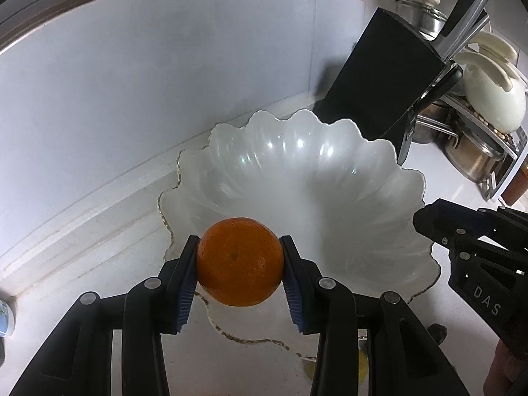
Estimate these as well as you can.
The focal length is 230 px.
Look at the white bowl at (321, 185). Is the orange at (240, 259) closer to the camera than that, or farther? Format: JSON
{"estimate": "closer"}
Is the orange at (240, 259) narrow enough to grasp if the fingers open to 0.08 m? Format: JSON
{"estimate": true}
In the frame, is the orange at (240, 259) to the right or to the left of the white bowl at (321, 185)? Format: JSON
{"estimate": "left"}
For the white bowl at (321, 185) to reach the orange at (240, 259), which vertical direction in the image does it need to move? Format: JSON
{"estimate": "down"}
